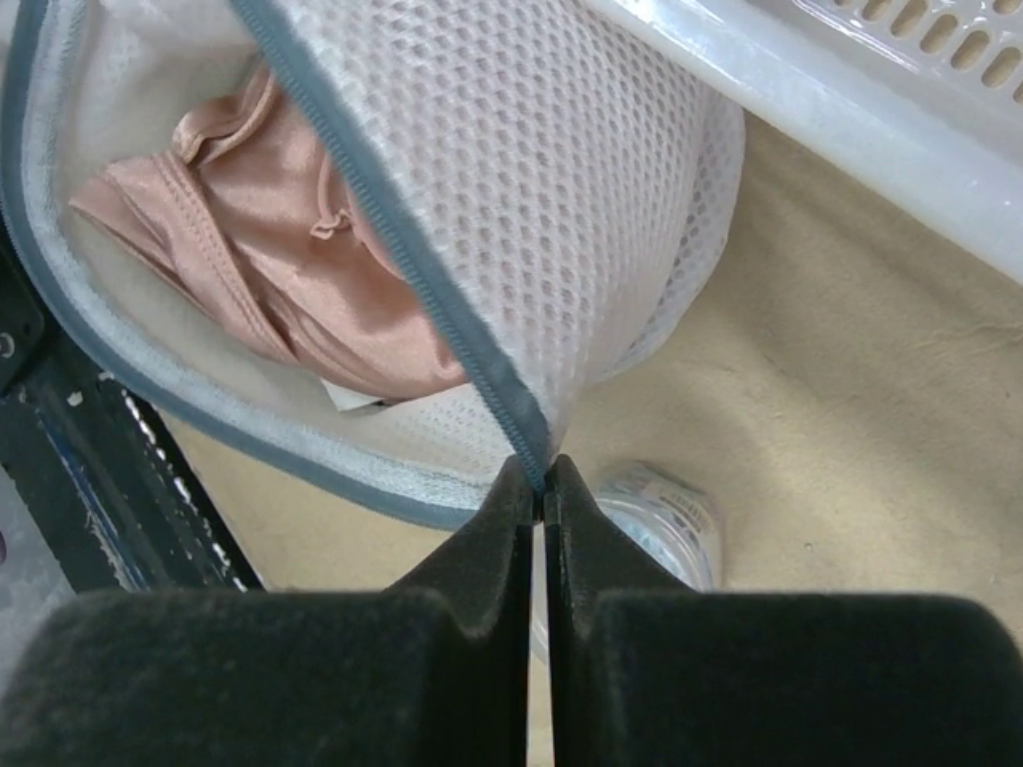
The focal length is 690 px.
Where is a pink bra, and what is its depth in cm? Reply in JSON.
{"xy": [230, 208], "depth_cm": 18.9}
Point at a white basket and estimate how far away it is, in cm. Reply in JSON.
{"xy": [1011, 111], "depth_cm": 18.6}
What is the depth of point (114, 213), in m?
0.187
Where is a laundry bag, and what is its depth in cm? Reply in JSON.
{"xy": [536, 151], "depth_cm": 12.4}
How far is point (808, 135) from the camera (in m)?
0.117
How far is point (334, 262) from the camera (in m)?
0.190
